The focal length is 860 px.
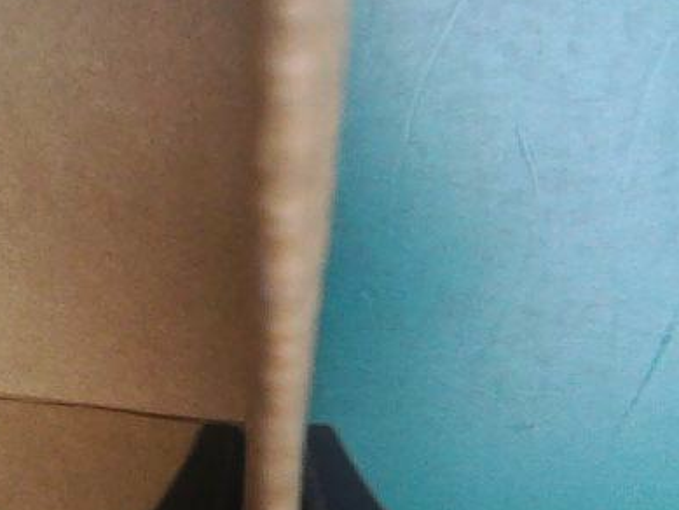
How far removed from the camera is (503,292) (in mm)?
199

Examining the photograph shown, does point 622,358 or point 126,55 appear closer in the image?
point 126,55

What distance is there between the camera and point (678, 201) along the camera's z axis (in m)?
0.196

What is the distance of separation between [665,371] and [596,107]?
6.2 cm

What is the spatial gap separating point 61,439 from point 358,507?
0.112 metres

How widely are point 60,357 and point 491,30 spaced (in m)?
0.117

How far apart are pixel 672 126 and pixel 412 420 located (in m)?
0.086

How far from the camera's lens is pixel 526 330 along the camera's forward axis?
20.1cm

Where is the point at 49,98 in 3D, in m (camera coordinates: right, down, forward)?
(-0.059, -0.032, 0.171)

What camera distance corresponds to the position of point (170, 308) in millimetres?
184

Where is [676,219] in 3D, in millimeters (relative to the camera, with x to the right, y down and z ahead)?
(73, -8, 196)

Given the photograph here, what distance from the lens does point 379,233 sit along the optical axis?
0.642ft

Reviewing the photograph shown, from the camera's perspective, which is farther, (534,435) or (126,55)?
(534,435)

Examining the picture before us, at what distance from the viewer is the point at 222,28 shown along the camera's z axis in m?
0.168

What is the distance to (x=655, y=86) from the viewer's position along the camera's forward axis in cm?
19.1

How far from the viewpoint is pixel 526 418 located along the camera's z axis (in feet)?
0.672

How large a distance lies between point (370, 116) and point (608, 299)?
0.067m

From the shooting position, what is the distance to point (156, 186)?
0.177m

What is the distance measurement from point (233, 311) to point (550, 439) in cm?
8.1

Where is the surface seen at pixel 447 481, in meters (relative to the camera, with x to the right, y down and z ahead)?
(0.025, 0.054, 0.208)
